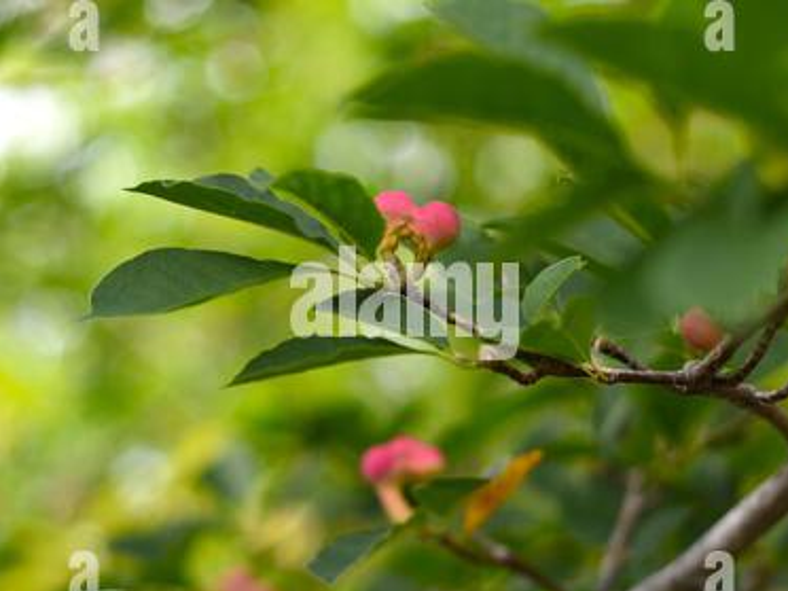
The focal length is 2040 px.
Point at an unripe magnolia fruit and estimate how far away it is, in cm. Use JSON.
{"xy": [418, 221], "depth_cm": 65.8}
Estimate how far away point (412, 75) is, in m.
0.506
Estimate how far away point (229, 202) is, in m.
0.633
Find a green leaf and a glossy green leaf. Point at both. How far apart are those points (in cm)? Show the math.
Green leaf: pixel (498, 104), depth ≈ 51.7 cm
Glossy green leaf: pixel (240, 204), depth ≈ 63.2 cm
Difference in the image plane ≈ 7.7 cm
Depth difference = 63.2 − 51.7 = 11.5 cm
Distance = √(difference in the image plane² + depth difference²) = √(7.7² + 11.5²) = 13.8 cm
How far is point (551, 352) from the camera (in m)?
0.658
